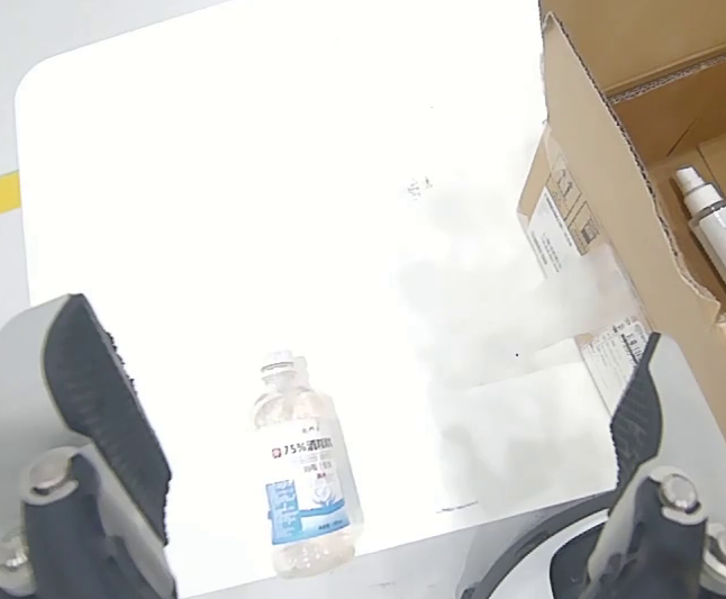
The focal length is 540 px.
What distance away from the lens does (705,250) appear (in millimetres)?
457

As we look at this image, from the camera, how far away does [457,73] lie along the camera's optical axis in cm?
53.1

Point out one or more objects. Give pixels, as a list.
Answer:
- bottle (307, 478)

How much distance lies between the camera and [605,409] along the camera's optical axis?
458 mm

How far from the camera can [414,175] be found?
51.7 centimetres

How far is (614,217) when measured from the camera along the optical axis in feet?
0.90

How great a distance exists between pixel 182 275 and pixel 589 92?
40.6cm

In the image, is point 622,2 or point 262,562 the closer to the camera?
point 622,2

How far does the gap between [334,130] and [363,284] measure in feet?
0.51

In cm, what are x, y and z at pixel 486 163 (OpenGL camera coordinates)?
(11.8, 13.0, -51.5)

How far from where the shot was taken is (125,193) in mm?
552

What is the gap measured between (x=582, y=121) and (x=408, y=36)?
330 mm

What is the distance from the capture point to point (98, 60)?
0.58 meters

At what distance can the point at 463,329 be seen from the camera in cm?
48.9

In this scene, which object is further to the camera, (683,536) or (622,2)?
(622,2)

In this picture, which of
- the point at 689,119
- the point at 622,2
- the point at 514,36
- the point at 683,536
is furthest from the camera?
the point at 514,36

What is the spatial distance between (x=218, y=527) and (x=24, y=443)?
436 mm

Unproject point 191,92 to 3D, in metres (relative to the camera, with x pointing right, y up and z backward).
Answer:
(-0.178, 0.215, -0.561)
